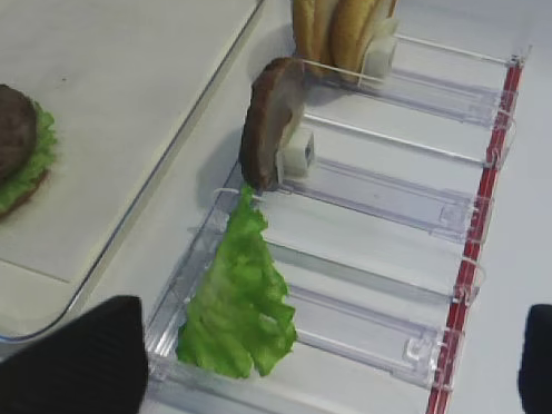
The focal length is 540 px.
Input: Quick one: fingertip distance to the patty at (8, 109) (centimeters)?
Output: 35.2 centimeters
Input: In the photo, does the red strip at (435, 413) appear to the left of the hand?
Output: no
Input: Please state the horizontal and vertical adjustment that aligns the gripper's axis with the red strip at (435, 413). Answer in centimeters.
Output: right by 5.7 centimeters / down by 15.7 centimeters
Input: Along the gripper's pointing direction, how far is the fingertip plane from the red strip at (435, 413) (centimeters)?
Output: 15.0 centimeters
